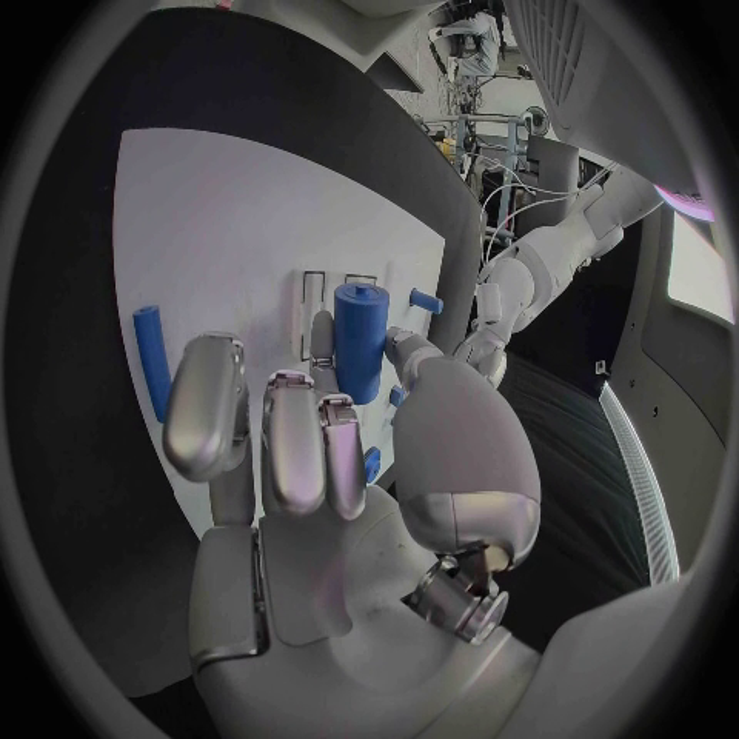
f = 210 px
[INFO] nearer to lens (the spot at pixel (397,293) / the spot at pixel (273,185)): spot at pixel (273,185)
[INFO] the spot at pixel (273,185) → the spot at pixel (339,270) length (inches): 3.1
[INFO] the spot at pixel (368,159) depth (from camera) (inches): 6.2
